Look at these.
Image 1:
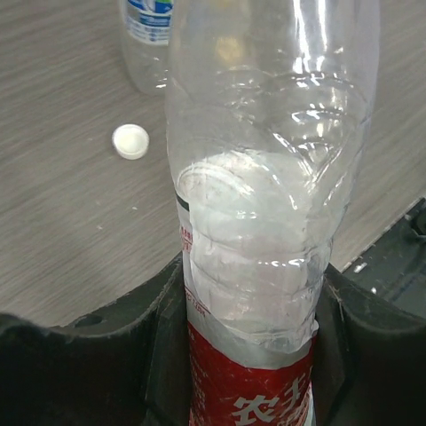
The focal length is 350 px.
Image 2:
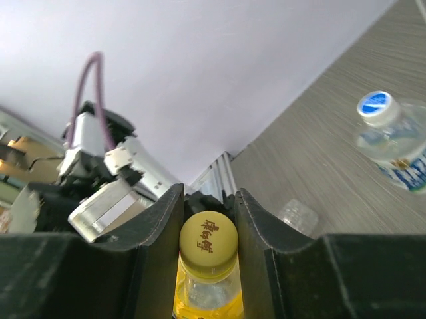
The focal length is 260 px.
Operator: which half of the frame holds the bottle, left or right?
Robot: Right
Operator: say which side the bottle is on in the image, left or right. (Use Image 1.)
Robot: Left
